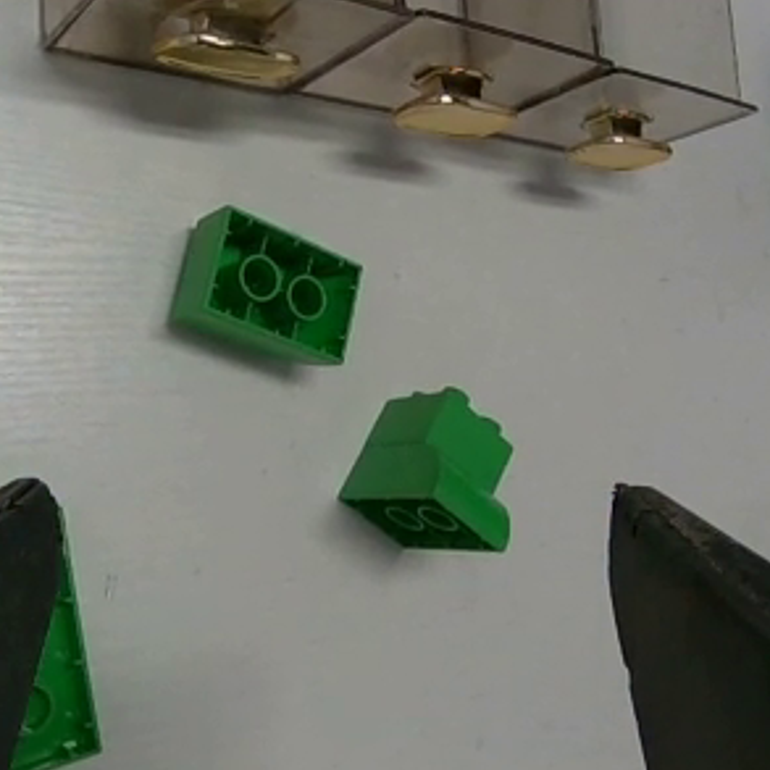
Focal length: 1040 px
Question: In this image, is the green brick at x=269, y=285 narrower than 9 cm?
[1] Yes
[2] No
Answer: 1

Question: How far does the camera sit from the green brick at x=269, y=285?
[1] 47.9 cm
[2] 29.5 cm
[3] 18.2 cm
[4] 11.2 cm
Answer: 2

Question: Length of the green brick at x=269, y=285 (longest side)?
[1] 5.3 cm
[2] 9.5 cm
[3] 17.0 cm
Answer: 1

